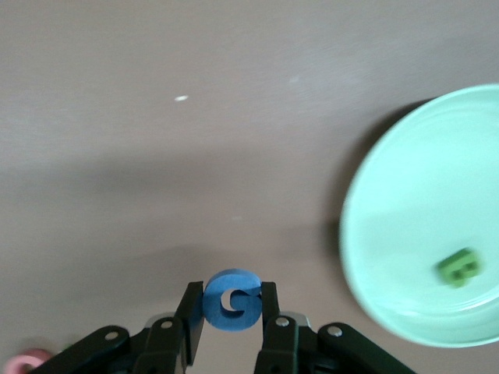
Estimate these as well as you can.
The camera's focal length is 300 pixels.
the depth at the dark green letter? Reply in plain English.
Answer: About 0.238 meters.
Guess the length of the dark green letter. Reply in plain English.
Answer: Maybe 0.032 meters.
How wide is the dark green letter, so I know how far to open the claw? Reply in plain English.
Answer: It measures about 0.022 meters.
